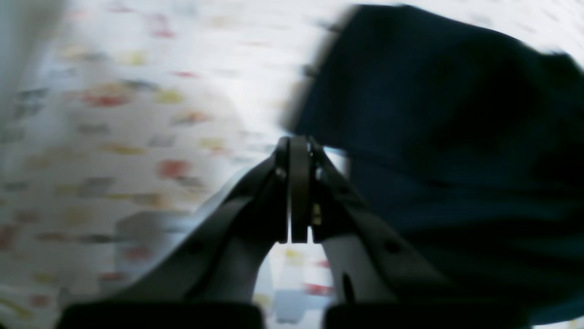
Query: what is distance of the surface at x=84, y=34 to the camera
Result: 0.162 meters
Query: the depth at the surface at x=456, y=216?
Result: 0.169 meters
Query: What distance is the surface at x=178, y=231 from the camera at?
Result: 0.165 meters
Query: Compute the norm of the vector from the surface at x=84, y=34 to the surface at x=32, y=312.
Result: 0.183 meters
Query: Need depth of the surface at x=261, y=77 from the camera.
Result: 0.173 meters
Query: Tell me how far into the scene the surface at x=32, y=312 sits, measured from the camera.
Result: 0.154 meters
